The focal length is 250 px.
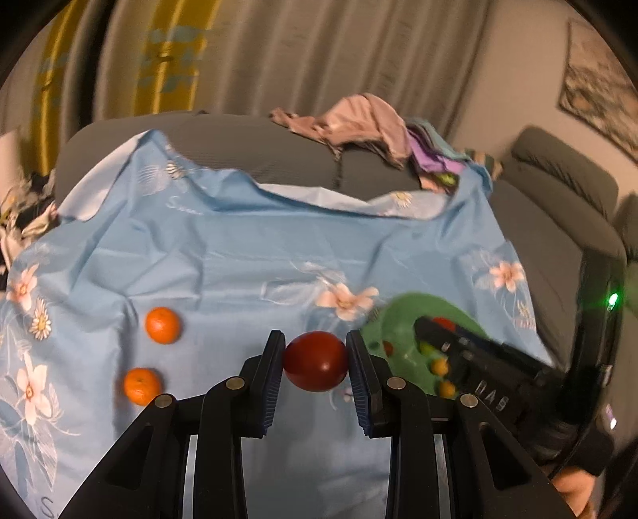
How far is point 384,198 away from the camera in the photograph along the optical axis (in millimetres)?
595

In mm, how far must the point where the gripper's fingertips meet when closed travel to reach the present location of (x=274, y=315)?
209

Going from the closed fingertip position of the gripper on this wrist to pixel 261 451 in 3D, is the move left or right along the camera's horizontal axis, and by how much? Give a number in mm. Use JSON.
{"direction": "left", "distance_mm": 56}

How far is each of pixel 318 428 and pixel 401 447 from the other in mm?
222

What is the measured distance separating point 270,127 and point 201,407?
63.1 centimetres

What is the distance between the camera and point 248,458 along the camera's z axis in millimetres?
186

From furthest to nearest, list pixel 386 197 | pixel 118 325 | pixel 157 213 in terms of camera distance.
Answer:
pixel 386 197 > pixel 157 213 > pixel 118 325

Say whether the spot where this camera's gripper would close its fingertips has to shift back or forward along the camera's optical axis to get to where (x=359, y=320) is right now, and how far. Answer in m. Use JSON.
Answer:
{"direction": "forward", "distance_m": 0.187}

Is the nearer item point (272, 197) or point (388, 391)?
point (388, 391)

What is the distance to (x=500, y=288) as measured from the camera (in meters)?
0.551

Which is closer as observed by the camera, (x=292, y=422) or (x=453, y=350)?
(x=453, y=350)

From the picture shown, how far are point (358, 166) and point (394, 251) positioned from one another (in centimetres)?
25.7

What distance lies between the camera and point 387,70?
80.8 centimetres

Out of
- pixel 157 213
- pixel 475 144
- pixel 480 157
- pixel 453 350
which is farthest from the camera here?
pixel 475 144

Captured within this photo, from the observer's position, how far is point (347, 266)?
1.505 ft

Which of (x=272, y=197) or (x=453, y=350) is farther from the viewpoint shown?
(x=272, y=197)

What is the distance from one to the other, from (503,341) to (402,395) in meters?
0.538

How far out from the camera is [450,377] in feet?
0.336

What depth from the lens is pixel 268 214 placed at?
21.57 inches

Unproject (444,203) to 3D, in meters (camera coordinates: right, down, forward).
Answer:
(0.366, -0.201, 0.620)

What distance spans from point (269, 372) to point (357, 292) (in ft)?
1.086

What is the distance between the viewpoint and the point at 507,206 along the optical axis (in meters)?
0.662

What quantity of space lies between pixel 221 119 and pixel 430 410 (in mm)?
657

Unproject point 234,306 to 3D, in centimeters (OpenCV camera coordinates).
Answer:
(-11.1, 4.4, 31.1)

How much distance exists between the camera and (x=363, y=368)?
0.282 ft

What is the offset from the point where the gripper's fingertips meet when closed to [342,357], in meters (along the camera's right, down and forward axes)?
(0.012, 0.004, -0.022)

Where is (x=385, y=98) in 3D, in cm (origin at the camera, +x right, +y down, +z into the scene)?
(32.1, -83.2, 91.6)
